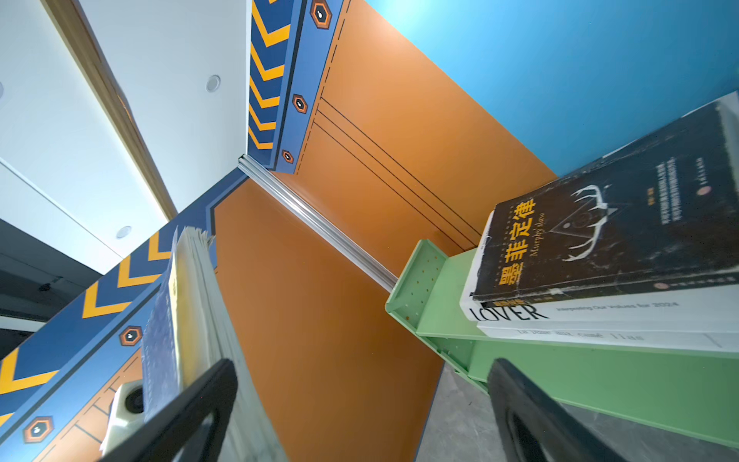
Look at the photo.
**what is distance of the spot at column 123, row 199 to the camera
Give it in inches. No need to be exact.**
81 inches

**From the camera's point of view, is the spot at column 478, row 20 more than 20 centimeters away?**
yes

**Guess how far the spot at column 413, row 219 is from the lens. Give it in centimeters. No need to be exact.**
70 centimeters

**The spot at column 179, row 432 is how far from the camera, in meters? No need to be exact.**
0.07 meters

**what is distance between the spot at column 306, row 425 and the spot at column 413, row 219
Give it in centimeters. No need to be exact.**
60 centimeters

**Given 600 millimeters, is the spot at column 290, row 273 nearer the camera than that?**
no

